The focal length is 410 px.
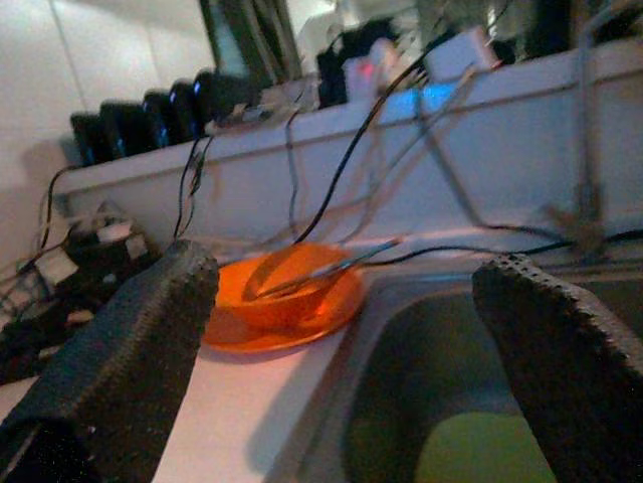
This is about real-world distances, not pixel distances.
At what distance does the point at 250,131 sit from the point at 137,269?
307 mm

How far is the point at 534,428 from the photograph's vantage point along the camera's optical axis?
78 millimetres

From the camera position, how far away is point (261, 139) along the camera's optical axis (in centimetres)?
59.6

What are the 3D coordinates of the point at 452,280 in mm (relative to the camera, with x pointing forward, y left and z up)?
(498, -165, -53)

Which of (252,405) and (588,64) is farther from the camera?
(588,64)

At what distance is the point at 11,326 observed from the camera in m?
0.476

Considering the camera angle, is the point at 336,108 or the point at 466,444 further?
the point at 336,108

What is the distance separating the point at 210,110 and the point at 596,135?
542 millimetres

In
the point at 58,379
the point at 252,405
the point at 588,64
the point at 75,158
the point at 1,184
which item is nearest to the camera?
the point at 58,379

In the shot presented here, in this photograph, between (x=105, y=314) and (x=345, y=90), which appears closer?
(x=105, y=314)

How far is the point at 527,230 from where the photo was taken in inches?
19.69

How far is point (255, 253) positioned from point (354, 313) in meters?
0.260

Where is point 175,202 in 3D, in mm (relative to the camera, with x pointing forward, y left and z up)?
(699, 250, 60)

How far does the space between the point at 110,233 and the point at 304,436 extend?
52.9 cm

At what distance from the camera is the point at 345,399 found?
1.065ft

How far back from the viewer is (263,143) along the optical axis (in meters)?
0.597

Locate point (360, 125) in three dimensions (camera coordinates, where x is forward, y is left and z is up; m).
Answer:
(0.542, -0.055, 0.151)

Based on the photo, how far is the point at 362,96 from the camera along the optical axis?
22.96 inches

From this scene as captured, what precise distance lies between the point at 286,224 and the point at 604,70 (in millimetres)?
440

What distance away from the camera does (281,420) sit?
311mm

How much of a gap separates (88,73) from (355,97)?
2.099 ft

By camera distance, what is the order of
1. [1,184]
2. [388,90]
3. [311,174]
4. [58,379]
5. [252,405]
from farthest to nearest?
[1,184] → [311,174] → [388,90] → [252,405] → [58,379]

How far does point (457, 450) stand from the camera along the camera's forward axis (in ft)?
1.420
